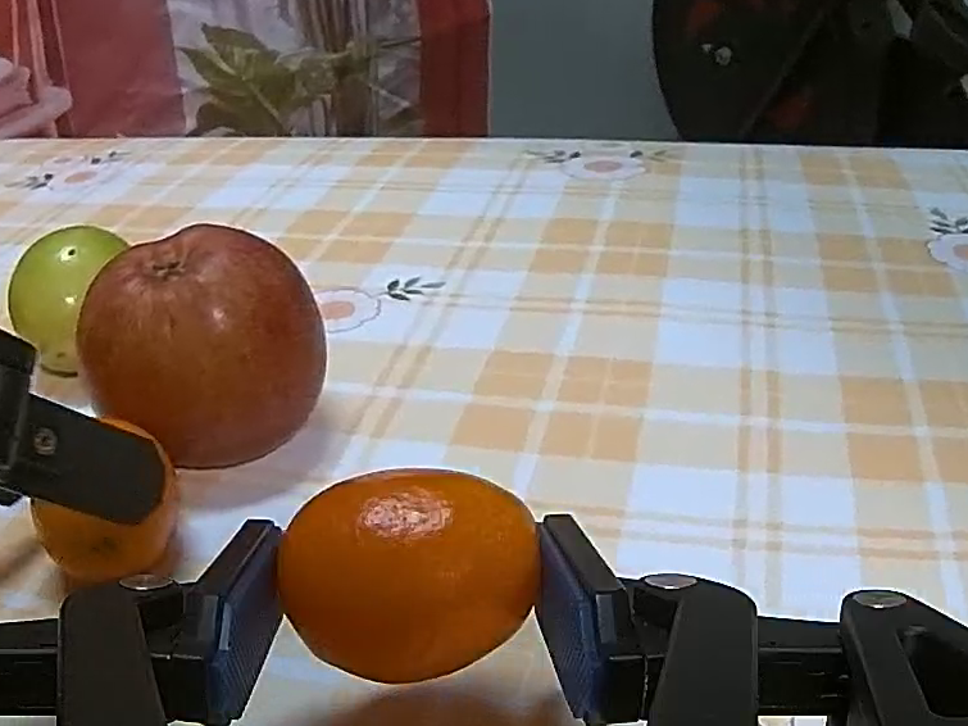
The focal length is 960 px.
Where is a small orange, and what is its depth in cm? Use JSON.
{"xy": [405, 579], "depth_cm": 12.6}
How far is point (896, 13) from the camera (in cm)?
108.2
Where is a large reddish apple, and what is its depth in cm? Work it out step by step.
Position in the image: (199, 335)
Edge pixels: (89, 388), (319, 309)
Span in pixels = sqrt((319 - 89)^2 + (388 - 309)^2) = 243 px
Actual span ≈ 6.2 cm
Depth = focal length * actual span / span in pixels = 960 * 6.2 / 243 = 24.5 cm
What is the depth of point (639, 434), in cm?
24.6
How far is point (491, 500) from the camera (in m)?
0.135
